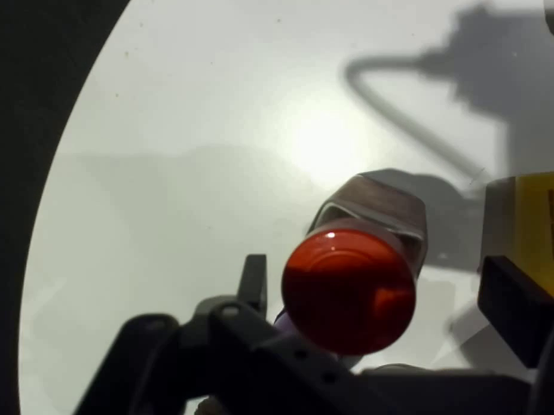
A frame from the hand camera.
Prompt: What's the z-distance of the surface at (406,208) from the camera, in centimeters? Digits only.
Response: 20.1

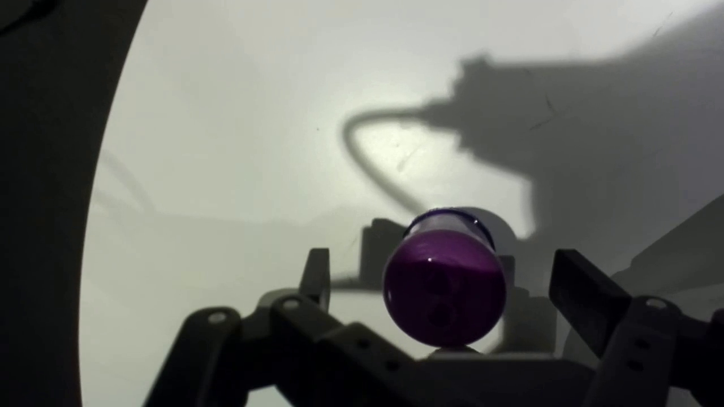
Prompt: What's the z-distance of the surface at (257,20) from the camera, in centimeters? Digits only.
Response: 21.0

